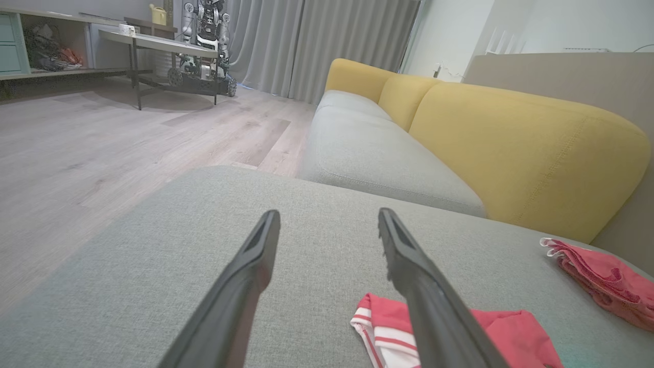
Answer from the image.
<question>Do you think the point at (x=55, y=335) or the point at (x=265, y=256) is closer to the camera? Return JSON.</question>
<answer>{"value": "point at (x=265, y=256)"}</answer>
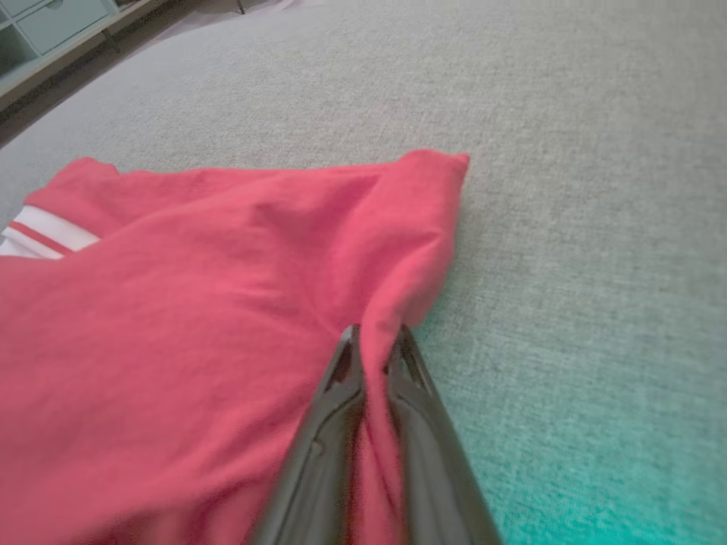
<question>Do you think the point at (x=86, y=504) or the point at (x=171, y=87) is closer to the camera? Return JSON.</question>
<answer>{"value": "point at (x=86, y=504)"}</answer>
